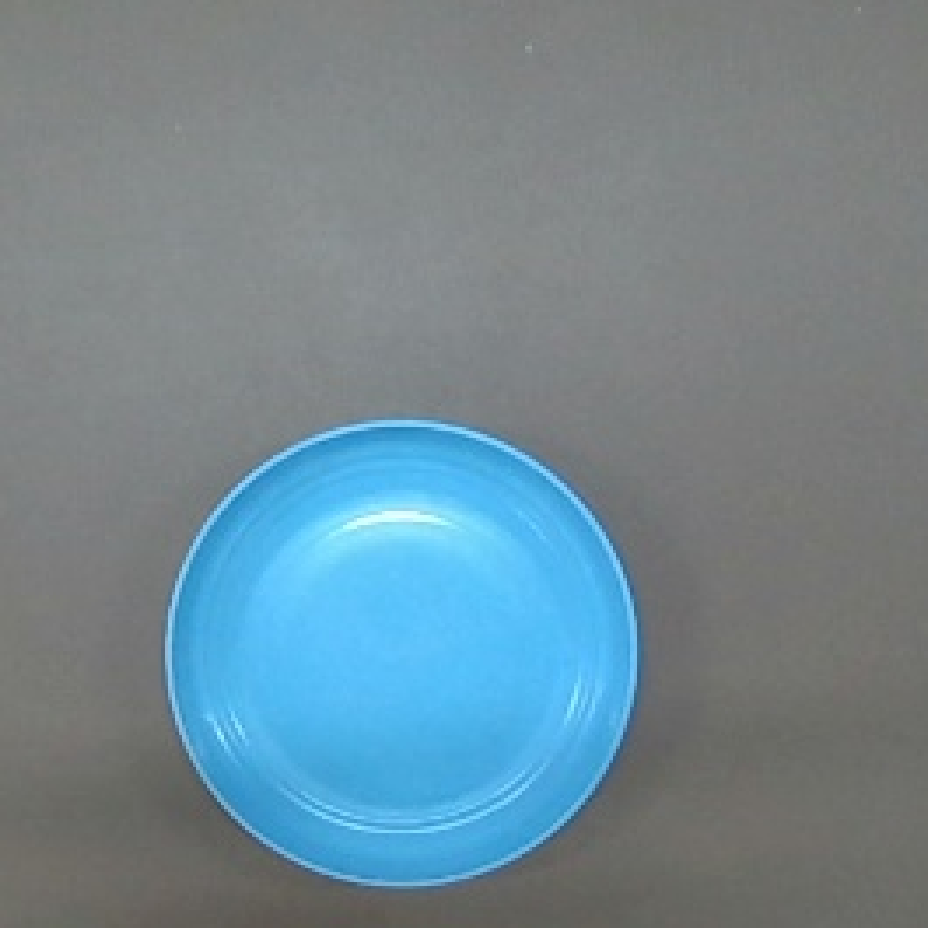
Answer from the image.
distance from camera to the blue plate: 22.9 in.
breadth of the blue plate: 7.8 in.
